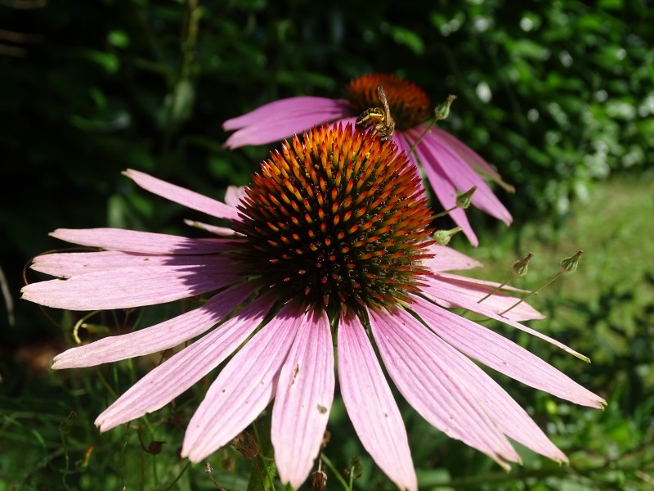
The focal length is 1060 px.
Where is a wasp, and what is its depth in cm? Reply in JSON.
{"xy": [378, 118], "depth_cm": 19.8}
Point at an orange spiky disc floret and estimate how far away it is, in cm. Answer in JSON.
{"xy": [336, 221], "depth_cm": 19.0}
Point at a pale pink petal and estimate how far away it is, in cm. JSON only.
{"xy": [134, 286], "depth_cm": 18.8}
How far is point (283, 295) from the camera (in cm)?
19.1
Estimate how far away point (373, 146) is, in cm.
19.8
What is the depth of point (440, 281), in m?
0.207
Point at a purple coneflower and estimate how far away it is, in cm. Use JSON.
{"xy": [409, 131], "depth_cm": 24.0}
